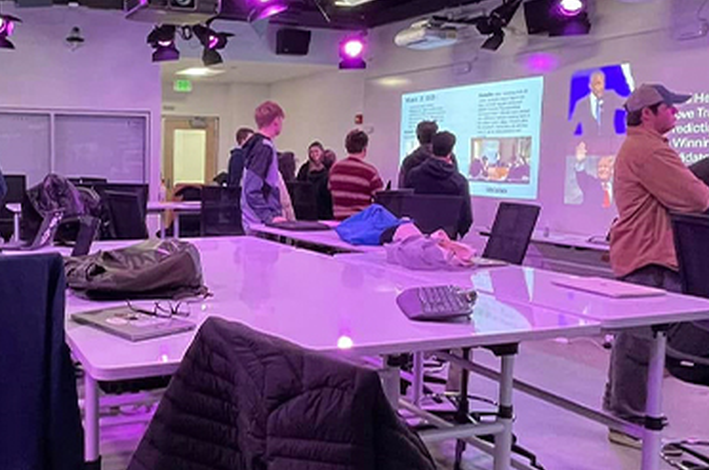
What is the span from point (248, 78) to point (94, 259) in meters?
9.43

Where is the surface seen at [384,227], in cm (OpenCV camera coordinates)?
(13, -4, 353)

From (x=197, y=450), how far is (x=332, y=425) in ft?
1.20

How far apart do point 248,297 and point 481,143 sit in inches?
230

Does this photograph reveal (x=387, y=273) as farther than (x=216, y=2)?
No

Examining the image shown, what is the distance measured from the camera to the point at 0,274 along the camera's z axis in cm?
176

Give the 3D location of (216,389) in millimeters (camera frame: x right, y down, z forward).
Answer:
(-272, 298, 1429)

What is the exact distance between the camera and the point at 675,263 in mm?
3359

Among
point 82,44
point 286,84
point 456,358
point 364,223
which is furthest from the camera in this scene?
point 286,84

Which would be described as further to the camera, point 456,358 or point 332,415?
point 456,358

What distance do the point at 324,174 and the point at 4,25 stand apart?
11.6ft

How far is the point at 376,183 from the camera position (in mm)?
5910

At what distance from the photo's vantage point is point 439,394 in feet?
13.0

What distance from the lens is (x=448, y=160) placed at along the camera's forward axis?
615 cm

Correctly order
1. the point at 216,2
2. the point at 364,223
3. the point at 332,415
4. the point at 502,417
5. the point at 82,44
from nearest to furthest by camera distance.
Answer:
the point at 332,415 < the point at 502,417 < the point at 364,223 < the point at 216,2 < the point at 82,44

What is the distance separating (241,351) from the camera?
1.37m

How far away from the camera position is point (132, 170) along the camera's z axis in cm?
848

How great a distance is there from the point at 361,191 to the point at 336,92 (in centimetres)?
450

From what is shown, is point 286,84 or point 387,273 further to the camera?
point 286,84

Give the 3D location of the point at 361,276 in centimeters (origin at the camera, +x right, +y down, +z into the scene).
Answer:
(2, 15, 273)

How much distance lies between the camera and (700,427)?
413cm

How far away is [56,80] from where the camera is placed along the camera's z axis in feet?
26.2

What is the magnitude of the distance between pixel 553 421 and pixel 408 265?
1668mm
